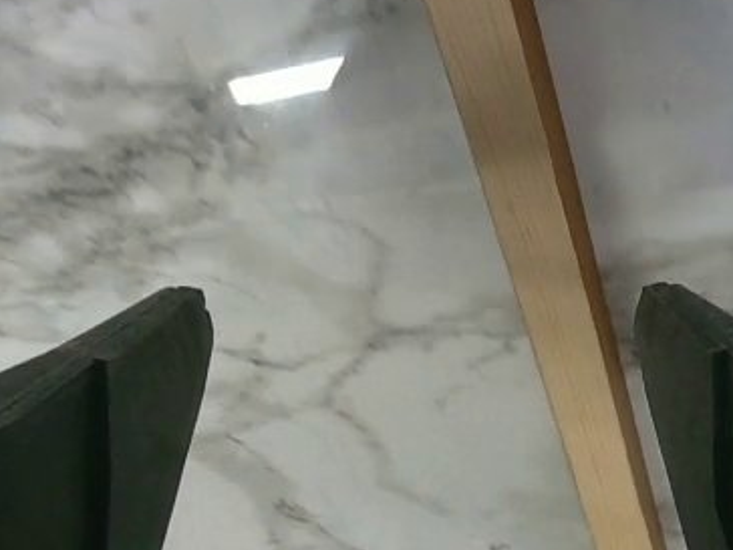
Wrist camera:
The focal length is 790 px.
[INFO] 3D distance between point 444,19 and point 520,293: 6.2 centimetres
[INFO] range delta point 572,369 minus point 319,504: -9.1 centimetres
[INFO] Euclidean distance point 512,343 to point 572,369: 2.7 centimetres
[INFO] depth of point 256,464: 26.5 centimetres
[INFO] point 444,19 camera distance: 13.6 centimetres
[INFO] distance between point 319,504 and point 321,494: 0.6 centimetres
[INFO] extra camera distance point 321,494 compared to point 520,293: 9.7 centimetres
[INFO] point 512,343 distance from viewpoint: 20.4 centimetres
